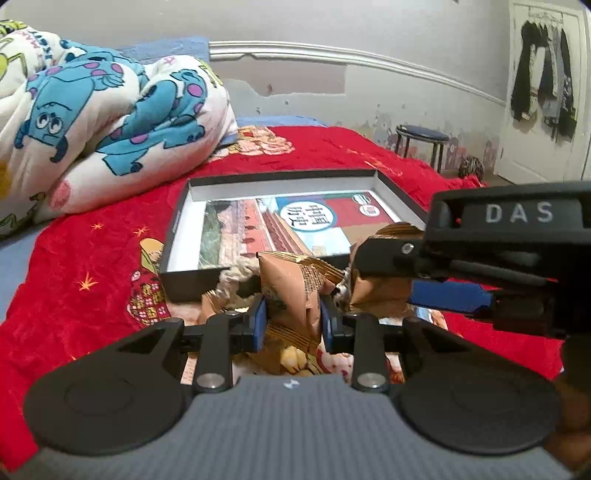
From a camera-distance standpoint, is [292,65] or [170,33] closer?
[170,33]

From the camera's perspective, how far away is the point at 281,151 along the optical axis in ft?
2.086

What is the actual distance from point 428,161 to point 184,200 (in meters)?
1.955

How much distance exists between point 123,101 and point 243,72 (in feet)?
2.912

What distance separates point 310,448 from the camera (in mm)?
40

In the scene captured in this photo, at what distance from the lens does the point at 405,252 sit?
0.373 ft

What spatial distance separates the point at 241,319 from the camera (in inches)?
4.25

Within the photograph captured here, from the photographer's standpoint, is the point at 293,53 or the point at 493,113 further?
the point at 493,113

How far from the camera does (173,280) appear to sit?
0.785 ft

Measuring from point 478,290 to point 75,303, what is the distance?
0.345 metres

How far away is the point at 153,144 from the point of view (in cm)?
43.6

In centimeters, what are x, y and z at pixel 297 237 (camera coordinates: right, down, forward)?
(0.6, 0.3, 34.5)

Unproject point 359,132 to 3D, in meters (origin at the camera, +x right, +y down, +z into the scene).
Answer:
(0.399, -0.611, 1.526)

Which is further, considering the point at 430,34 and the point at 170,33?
the point at 430,34

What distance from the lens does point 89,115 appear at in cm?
35.3

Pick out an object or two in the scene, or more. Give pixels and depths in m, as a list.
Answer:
- stool (421, 137): 1.218 m
- red blanket (92, 266): 0.271 m
- cream scrunchie (236, 277): 0.211 m
- open black box (192, 275): 0.240 m
- brown snack packet (292, 284): 0.141 m
- folded monster-print quilt (100, 122): 0.384 m

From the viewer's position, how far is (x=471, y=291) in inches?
5.45

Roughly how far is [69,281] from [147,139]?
11.95 inches
